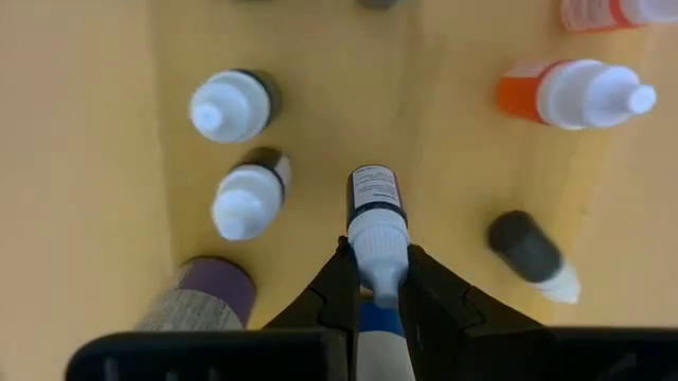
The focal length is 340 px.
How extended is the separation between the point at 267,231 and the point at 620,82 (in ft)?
0.393

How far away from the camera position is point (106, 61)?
0.112 m

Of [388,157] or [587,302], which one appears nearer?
[388,157]

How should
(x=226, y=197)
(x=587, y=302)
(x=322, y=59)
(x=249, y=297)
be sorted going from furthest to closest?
(x=587, y=302) > (x=249, y=297) > (x=322, y=59) > (x=226, y=197)

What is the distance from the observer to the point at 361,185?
0.377 ft

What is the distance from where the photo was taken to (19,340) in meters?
0.153

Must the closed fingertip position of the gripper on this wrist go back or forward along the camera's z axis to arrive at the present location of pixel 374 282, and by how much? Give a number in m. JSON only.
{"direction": "back", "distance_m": 0.024}

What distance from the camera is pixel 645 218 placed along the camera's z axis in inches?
5.60

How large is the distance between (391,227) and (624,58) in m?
0.104

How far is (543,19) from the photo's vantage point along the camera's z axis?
0.368 feet

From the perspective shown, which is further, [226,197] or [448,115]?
[448,115]

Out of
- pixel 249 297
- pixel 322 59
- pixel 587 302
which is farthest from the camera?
pixel 587 302

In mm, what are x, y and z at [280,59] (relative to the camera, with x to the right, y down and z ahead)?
(-21, -45, 114)

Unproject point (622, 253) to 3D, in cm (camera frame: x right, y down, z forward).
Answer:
(12.2, 2.6, 14.8)

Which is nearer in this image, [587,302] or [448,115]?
[448,115]

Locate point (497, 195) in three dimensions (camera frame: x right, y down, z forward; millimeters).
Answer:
(62, 1, 136)

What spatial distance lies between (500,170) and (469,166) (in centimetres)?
1.3

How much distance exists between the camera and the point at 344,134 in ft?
0.407

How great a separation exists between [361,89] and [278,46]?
1.22 inches

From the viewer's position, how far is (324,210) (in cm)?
13.5

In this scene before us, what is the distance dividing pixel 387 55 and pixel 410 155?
0.118 feet

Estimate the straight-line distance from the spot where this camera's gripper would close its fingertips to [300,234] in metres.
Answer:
0.039

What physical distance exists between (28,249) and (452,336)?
0.164 metres

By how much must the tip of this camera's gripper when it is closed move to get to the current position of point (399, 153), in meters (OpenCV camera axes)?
(0.011, -0.034, 0.018)

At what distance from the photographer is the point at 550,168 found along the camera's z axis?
132 millimetres

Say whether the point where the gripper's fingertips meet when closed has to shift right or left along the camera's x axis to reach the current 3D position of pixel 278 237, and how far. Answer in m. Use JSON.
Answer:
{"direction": "left", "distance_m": 0.036}

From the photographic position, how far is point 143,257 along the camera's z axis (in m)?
0.140
